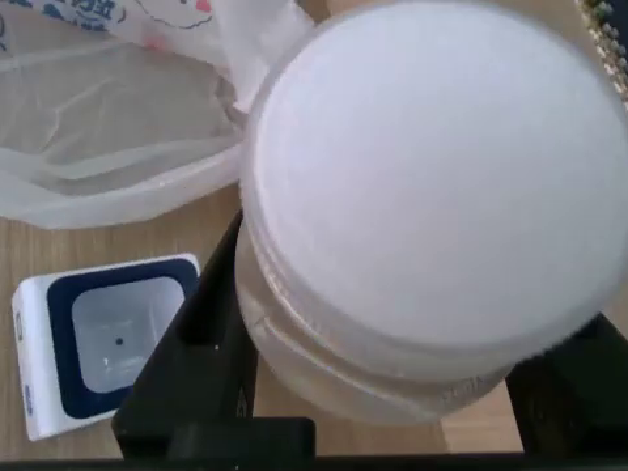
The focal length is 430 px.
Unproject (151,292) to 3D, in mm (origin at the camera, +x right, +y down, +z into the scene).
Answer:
(-106, 37, 282)

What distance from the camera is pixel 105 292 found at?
0.268m

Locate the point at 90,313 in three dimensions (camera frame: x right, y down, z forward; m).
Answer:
(-0.134, 0.047, 0.261)

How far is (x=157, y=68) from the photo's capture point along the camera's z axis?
39.3cm

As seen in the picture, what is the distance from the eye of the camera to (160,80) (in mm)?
390

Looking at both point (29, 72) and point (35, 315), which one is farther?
point (29, 72)

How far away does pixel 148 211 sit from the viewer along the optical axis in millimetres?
313

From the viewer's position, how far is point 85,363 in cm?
25.2

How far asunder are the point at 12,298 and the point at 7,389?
0.188 ft

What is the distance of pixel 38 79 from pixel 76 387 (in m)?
0.253

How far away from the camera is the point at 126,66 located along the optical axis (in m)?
0.382

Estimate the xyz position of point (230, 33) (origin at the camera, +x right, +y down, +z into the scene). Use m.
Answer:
(-0.069, -0.170, 0.358)

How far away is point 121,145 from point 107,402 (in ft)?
0.674

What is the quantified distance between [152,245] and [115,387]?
127 millimetres

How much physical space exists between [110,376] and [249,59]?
10.50 inches

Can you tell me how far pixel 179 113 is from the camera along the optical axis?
38.6cm

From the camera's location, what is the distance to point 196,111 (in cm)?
39.1

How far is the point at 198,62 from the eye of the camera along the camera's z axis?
1.319 ft

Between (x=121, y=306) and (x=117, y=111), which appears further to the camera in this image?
(x=117, y=111)

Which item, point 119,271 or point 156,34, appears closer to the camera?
point 119,271

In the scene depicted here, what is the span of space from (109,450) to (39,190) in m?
0.189
